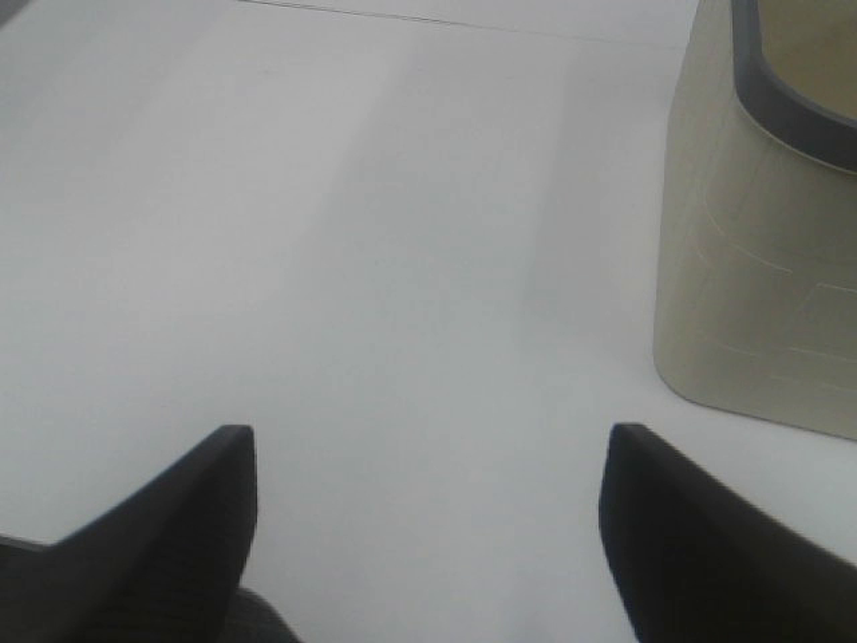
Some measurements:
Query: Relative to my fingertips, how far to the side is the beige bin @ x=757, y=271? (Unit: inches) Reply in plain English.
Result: My estimate is 6.2 inches to the right.
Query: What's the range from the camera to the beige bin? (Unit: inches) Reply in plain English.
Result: Maybe 12.3 inches.
